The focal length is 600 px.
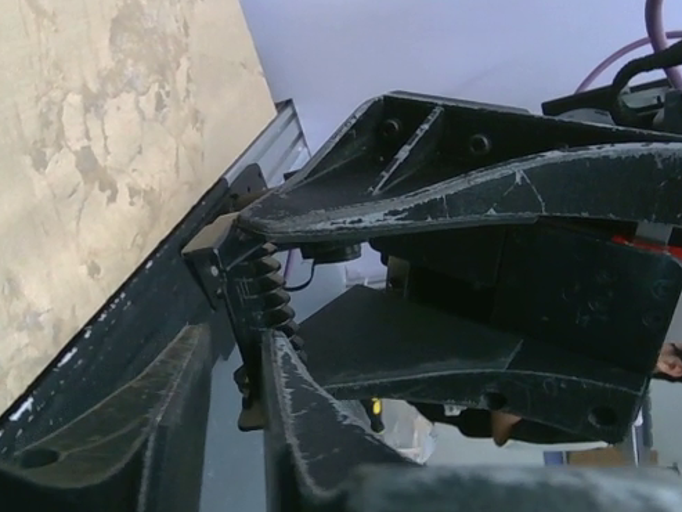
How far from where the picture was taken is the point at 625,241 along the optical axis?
0.617ft

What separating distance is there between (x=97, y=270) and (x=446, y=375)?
0.950 feet

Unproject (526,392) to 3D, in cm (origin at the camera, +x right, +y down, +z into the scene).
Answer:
(5.6, 4.2, 19.3)

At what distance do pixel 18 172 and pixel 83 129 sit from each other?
0.247 feet

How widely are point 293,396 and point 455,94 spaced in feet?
2.390

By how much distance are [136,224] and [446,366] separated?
32.5 centimetres

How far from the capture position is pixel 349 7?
73.5cm

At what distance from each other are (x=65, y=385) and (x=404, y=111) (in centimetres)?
26.8

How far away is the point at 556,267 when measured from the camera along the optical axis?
0.197 meters

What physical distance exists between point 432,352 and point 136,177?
1.100 ft

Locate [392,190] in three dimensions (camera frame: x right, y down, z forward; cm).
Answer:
(1.4, -1.9, 16.9)

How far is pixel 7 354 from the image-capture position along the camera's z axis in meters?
0.309

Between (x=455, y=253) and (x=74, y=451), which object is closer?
(x=74, y=451)

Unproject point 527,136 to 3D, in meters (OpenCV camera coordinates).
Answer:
(0.054, -0.035, 0.182)

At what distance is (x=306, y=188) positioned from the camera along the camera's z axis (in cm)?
16.8

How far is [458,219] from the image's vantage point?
0.164m

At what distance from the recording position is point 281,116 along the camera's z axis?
0.777 m

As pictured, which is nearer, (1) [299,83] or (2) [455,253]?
(2) [455,253]

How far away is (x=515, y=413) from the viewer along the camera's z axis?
19.7 centimetres

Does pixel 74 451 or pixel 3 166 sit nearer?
pixel 74 451

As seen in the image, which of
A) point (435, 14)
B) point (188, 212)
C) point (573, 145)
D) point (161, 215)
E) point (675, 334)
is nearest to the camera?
point (573, 145)

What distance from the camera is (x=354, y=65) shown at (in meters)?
0.774

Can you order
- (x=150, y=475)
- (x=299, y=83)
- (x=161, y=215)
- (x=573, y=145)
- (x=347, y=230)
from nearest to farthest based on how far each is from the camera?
(x=150, y=475) < (x=347, y=230) < (x=573, y=145) < (x=161, y=215) < (x=299, y=83)
